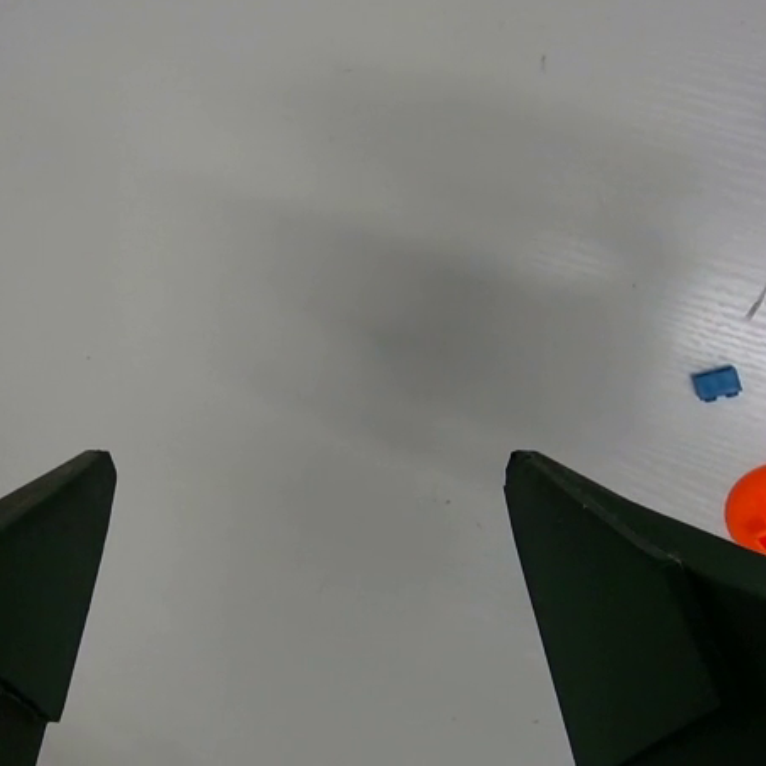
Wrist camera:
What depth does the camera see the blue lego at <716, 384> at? 27.1 centimeters.
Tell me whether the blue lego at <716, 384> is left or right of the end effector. Right.
